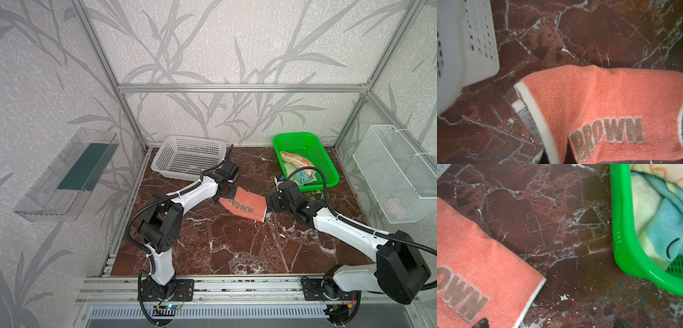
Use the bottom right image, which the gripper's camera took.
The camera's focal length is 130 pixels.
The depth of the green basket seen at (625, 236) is 14.0 cm.
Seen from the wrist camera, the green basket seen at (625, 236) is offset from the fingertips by 8.6 cm right.
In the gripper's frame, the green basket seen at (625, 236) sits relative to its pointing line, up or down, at 3.9 cm up.
